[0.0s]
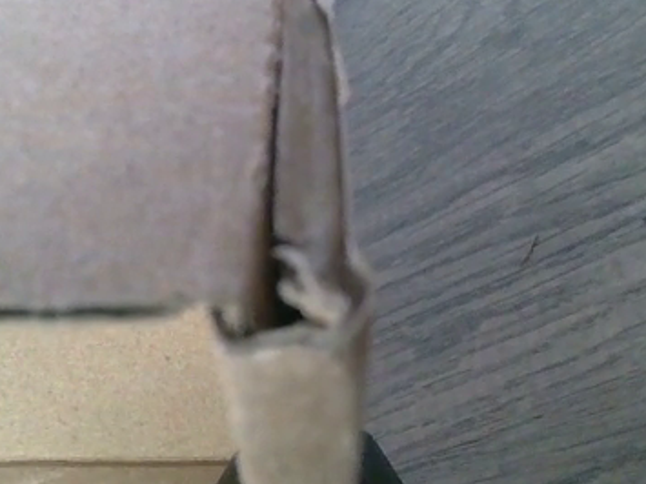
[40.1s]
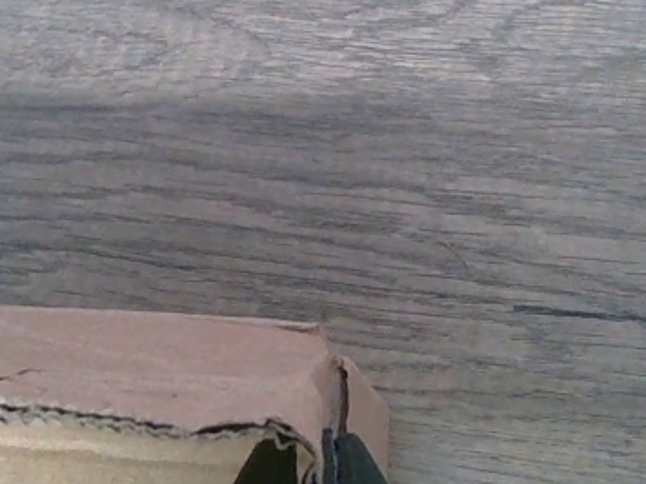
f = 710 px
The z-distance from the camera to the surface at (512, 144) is 8.3 inches.
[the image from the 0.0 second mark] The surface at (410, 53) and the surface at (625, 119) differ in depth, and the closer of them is the surface at (625, 119).
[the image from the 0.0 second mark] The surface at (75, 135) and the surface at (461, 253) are 6.5 inches apart.
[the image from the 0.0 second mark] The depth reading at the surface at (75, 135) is 2.4 inches.
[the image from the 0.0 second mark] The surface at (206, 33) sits 2.8 inches from the camera.
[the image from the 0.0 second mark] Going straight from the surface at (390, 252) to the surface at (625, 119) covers 3.1 inches.
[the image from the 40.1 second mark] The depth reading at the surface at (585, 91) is 8.4 inches.
